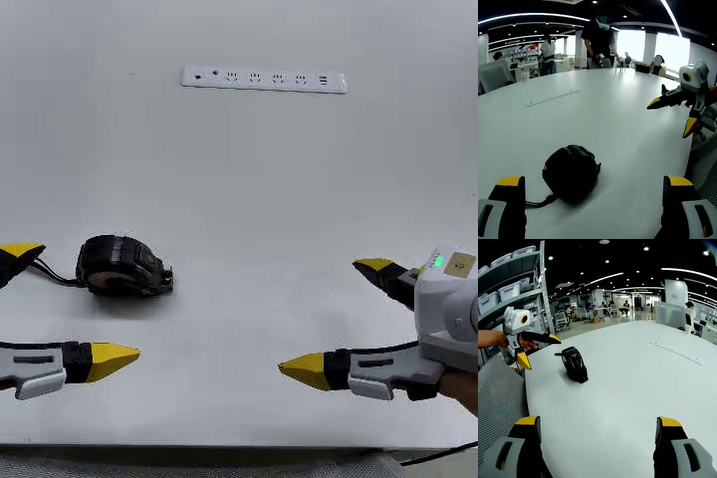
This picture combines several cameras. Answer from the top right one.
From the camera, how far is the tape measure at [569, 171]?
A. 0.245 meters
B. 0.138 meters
B
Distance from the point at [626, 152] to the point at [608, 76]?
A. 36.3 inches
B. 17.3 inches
A
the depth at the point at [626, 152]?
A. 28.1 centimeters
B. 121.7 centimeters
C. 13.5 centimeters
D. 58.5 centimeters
A
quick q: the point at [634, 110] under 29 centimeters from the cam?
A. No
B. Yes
A
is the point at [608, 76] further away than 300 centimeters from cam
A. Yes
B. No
B
